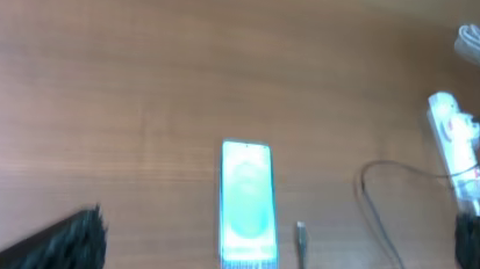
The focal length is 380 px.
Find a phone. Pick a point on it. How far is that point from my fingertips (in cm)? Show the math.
Where the fingertips would meet: at (284, 229), depth ≈ 9.5 cm
Phone: at (249, 251), depth ≈ 43.8 cm
Ahead = object depth − fingertip depth = 43.8 − 9.5 = 34.3 cm
Right of the fingertips ≈ -4.4 cm
Down from the fingertips ≈ 14.7 cm
Distance = √(ahead² + right² + down²) = √(34.3² + (-4.4)² + 14.7²) = 37.6 cm
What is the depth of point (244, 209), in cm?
45.8
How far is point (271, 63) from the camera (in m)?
0.60
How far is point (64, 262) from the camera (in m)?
0.08
